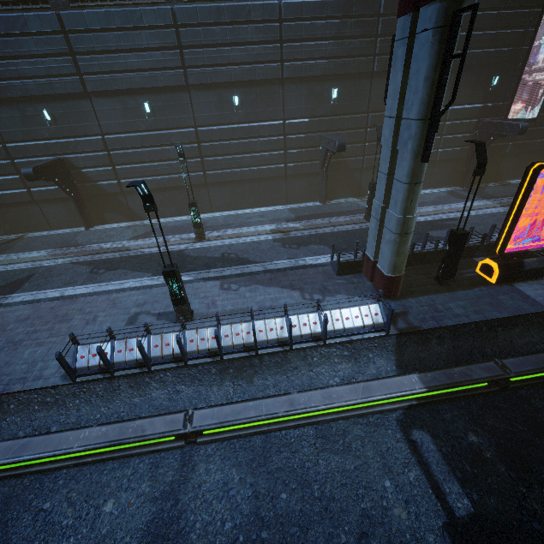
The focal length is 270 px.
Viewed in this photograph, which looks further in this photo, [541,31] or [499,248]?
[541,31]

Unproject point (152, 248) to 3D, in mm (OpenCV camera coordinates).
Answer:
(-7462, -1494, 17059)

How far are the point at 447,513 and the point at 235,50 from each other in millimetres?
22346

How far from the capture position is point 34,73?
51.7ft

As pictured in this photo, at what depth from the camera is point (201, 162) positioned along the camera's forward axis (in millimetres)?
19518

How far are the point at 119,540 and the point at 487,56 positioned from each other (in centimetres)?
2991

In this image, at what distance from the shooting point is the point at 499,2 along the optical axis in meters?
16.9

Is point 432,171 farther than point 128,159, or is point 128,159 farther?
point 432,171

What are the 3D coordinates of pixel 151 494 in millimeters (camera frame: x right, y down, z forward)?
(-3157, 5817, 7156)

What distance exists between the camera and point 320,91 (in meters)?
18.3

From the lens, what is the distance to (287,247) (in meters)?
15.9

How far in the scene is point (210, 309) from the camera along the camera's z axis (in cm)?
1163

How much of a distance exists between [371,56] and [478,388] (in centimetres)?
1974

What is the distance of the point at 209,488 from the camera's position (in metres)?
7.19

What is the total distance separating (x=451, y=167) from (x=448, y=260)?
15548mm

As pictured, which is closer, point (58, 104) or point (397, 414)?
point (397, 414)

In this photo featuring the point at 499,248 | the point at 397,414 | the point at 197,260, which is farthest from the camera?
the point at 197,260

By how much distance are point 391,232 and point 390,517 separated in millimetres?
8254

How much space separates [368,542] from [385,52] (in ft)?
77.4

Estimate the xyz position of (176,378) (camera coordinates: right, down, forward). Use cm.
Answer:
(-325, 359, 926)

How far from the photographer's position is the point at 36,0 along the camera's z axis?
14.7 m

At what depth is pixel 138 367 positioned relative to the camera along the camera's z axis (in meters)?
9.18

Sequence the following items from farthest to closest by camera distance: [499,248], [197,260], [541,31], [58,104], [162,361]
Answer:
1. [541,31]
2. [58,104]
3. [197,260]
4. [499,248]
5. [162,361]
